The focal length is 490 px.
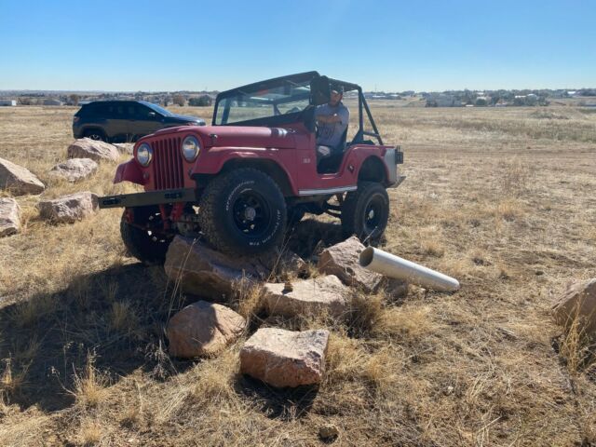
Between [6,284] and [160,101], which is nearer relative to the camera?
[6,284]

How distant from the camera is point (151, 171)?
5020 millimetres

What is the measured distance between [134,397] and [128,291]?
1.86 meters

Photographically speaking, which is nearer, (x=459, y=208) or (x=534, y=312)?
(x=534, y=312)

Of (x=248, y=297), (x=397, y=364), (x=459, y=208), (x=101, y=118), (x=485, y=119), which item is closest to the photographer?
(x=397, y=364)

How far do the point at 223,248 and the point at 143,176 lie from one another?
140 centimetres

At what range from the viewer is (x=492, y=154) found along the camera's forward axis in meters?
17.8

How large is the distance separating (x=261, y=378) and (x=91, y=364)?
132cm

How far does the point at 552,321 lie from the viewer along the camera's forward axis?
4.21 meters

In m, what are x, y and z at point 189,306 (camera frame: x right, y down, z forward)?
(-0.88, 0.68, 3.99)

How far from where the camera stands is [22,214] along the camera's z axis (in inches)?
280

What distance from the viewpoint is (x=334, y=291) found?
4.41 meters

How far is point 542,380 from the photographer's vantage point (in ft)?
11.2

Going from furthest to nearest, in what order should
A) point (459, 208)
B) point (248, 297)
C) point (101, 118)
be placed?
point (101, 118) → point (459, 208) → point (248, 297)

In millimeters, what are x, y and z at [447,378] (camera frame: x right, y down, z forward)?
(1056, 1096, 3463)

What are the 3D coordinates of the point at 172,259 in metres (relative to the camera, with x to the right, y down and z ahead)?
(-1.18, 0.34, 4.62)

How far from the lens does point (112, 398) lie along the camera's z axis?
327 centimetres

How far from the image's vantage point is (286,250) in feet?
17.7

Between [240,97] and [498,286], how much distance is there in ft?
12.7

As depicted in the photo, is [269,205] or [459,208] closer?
[269,205]

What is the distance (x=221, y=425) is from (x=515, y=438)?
5.72ft

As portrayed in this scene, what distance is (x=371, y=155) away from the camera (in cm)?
665

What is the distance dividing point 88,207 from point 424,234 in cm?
499
